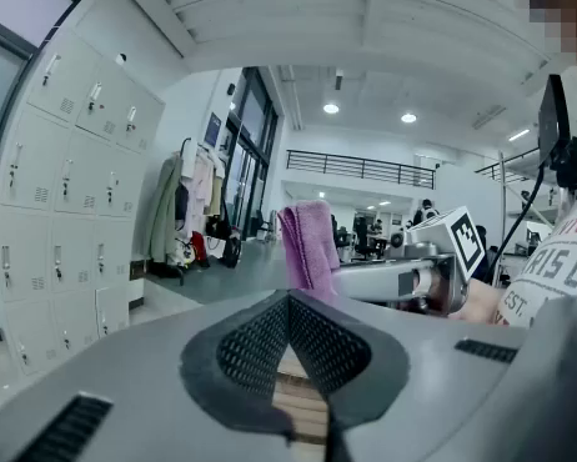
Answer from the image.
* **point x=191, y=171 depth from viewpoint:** 1.9 meters.
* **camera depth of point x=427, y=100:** 3.7 meters.
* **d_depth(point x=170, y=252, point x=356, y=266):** 1.6 meters.
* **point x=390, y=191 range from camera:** 5.7 meters.
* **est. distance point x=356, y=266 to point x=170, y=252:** 2.0 meters.
